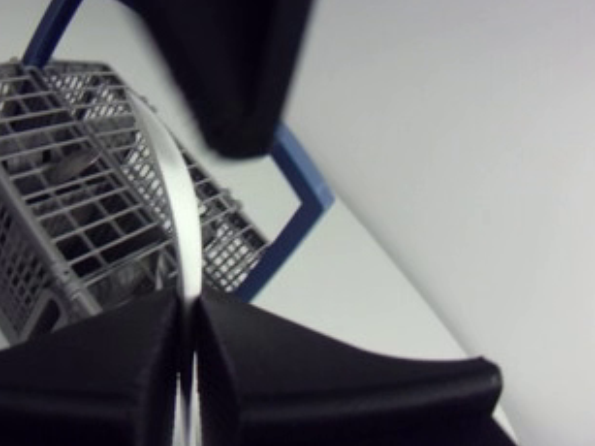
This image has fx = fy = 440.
Q1. Estimate the distance from the camera to point (225,247). Reply in plain English.
A1. 11.1 inches or so.

Q2. What's the distance to point (53,173) from the camera position? Reply in plain English.
A2. Around 8.3 inches.

Q3. Which lies at a shorter distance from the camera: point (280,239) or point (258,194)? Reply in plain English.
A3. Point (280,239) is closer.

Q4. How far would I have to move to get from point (446,43) to point (258,194) in a straight line? Reply in plain English.
A4. Around 14.3 inches, point to point.

Q5. Can you see whether point (22,80) or point (446,43) is farther from the camera? Reply in plain English.
A5. The more distant is point (446,43).

Q6. Could you estimate how far point (520,45) is from the camera? Reply in plain English.
A6. 21.8 inches, roughly.

